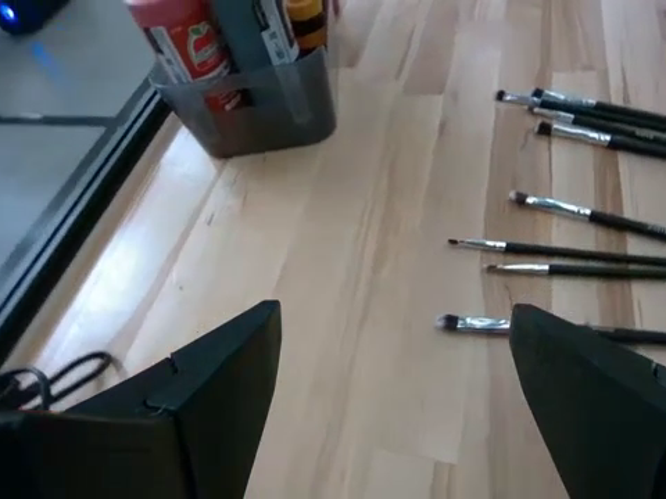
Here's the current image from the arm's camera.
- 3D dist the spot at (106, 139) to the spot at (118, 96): 0.333 m
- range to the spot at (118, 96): 2.246 m
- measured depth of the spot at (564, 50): 0.389 m
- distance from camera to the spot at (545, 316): 0.093 m
